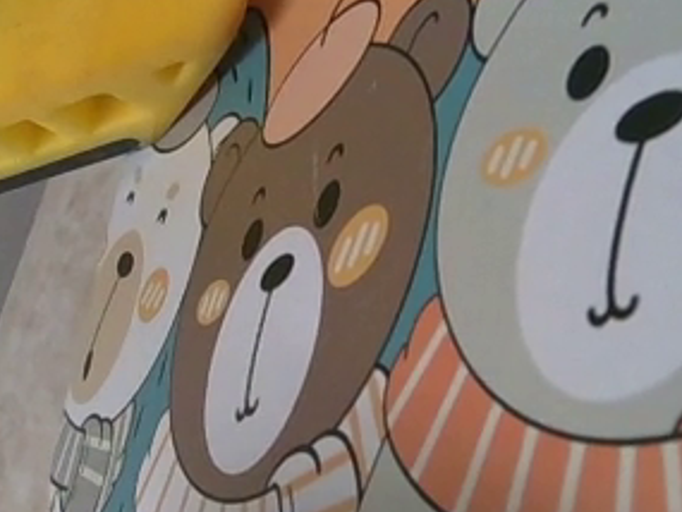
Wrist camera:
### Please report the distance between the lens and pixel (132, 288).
Depth: 13.4 cm.

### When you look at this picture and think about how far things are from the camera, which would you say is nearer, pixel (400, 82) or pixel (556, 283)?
It looks like pixel (556, 283) is nearer.

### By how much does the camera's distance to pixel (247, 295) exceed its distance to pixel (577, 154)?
3.8 cm behind.

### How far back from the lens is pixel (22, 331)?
The depth is 49.6 cm.

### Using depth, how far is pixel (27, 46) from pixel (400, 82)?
I'd say 6.5 cm.

